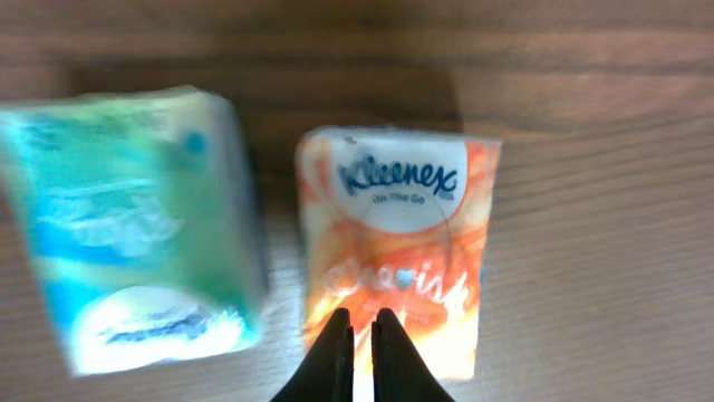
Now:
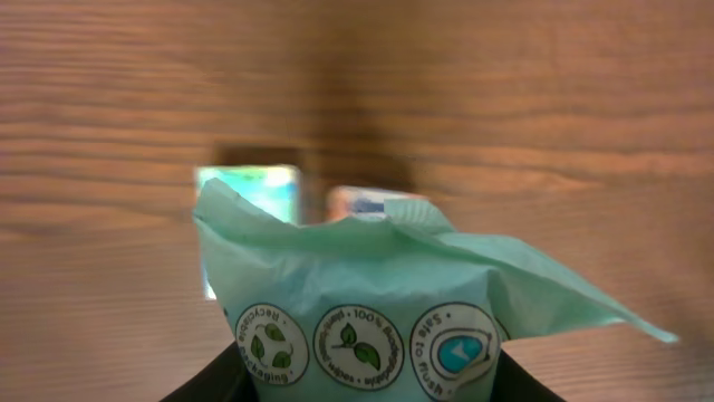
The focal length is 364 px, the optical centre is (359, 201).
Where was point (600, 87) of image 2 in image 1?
out of view
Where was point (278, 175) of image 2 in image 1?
[174, 117]
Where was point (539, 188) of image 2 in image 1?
[688, 107]
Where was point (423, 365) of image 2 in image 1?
moved
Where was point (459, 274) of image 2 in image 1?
out of view
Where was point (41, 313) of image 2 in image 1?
out of view
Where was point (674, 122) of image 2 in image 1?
out of view
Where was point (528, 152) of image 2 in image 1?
[677, 37]
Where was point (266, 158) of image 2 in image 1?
[164, 79]
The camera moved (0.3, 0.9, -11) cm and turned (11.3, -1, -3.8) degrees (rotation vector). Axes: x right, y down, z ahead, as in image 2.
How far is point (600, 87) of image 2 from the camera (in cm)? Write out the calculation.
Same point in image 1: out of view, so can't triangulate
Depth ≈ 24.4 cm
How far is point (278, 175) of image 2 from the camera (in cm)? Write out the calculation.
Same point in image 1: (174, 117)
Lens distortion: small
Without the rotation = (174, 117) rotated by (-11.3, 1, 3.8) degrees = (190, 179)
Disparity in x = 190 − 278 = -88 px
Pixels from centre = 190 − 359 = -169 px
Depth = (focal length × move right − pixels from centre × move ahead) / disparity = (364 × 0.3 − (-169) × (-11)) / (-88) = (109.2 − 1859) / (-88) = -1749.8 / (-88) = 19.9 cm
